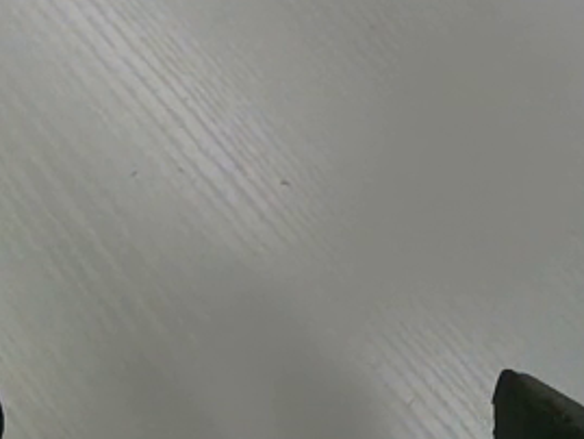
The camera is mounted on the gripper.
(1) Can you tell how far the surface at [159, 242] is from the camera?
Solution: 11.2in from the camera.
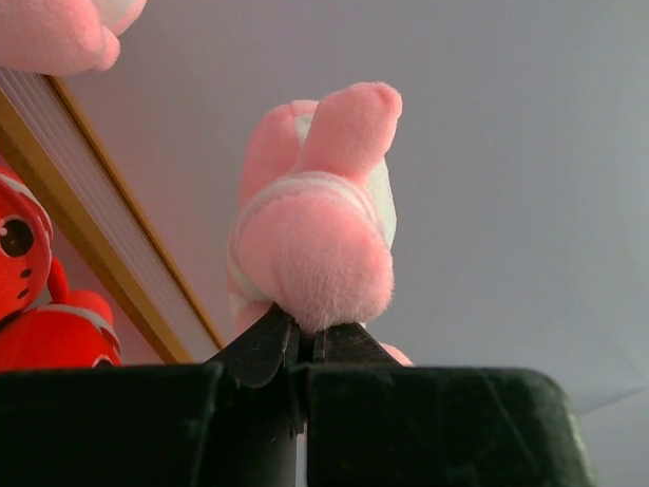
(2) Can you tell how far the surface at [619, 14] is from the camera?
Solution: 13.7in from the camera.
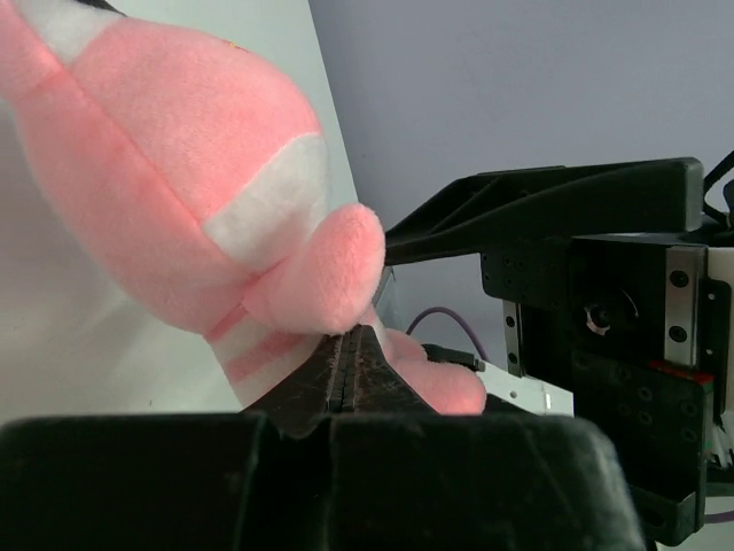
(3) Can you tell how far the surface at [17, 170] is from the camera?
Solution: 7.6in from the camera.
